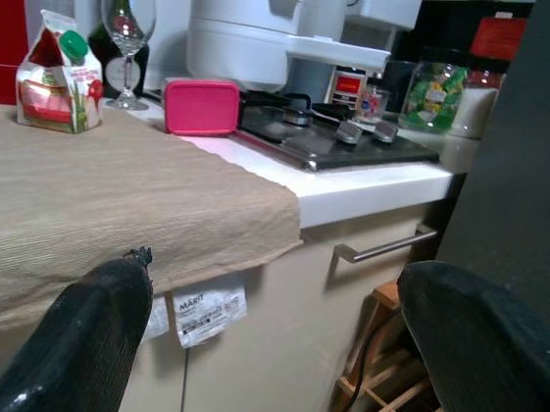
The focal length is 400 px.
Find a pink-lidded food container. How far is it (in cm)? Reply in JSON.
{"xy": [199, 107], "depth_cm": 49.7}
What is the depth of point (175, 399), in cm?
42.1
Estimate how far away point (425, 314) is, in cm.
8.8
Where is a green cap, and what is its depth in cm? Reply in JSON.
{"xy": [73, 44], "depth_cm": 41.6}
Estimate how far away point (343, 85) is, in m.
0.84
